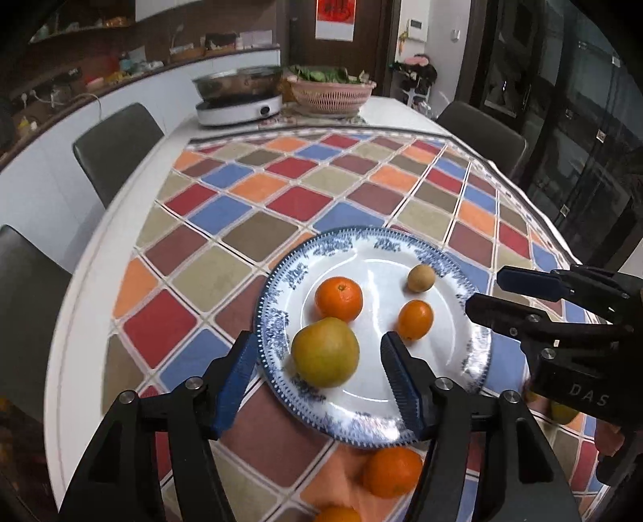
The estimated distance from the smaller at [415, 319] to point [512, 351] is 0.133 m.
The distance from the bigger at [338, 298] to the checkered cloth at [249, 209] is 0.190 m.
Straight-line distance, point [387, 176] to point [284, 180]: 0.167 m.
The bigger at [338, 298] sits 0.190 m from the camera.
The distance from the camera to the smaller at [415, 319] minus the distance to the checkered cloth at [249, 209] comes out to -0.121 m.
